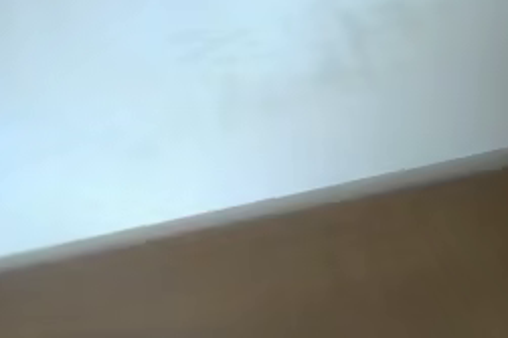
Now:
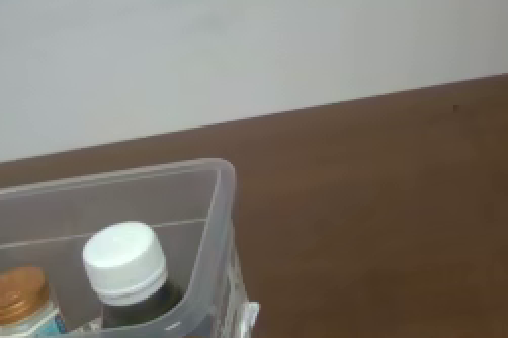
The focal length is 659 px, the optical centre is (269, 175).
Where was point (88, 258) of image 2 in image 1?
out of view
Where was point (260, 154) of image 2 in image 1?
[193, 270]
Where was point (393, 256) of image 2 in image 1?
out of view
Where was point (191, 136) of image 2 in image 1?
[129, 245]
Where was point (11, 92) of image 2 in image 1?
out of view
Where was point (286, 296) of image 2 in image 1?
out of view
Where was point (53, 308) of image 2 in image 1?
out of view
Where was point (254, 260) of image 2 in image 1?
out of view
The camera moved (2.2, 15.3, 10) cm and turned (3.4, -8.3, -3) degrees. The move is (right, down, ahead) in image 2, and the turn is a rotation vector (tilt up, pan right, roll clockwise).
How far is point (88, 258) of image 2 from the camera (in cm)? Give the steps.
Same point in image 1: out of view, so can't triangulate
Estimated depth ≈ 26.0 cm
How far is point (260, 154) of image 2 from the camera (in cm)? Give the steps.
Same point in image 1: (193, 270)
Lens distortion: small
Corrected for the turn = (193, 270) rotated by (-3.4, 8.3, 3) degrees = (283, 308)
Parallax in y = 308 − 154 = 154 px
Pixels from centre = 308 − 175 = 133 px
Depth = (focal length × move down − pixels from centre × move ahead) ÷ parallax = (659 × 15.3 − 133 × 10) ÷ 154 = (10082.7 − 1330) ÷ 154 = 8752.7 ÷ 154 = 56.8 cm
